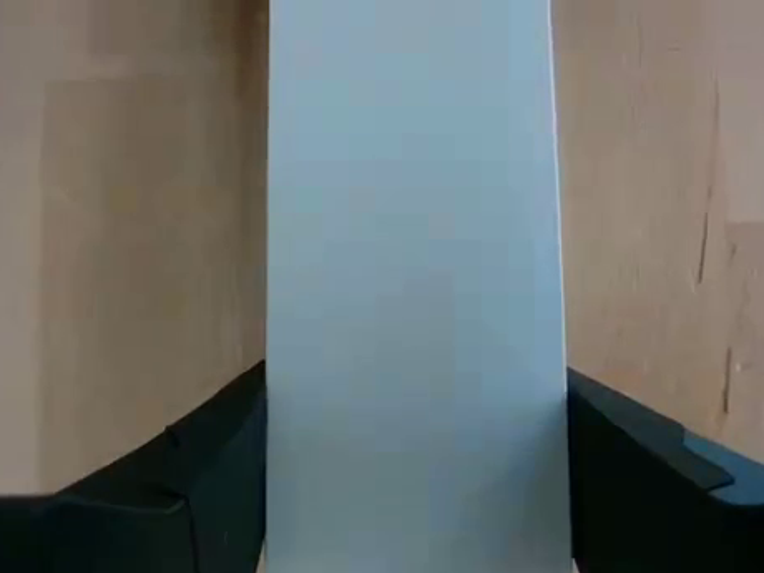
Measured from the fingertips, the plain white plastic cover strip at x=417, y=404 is 22 millimeters away.
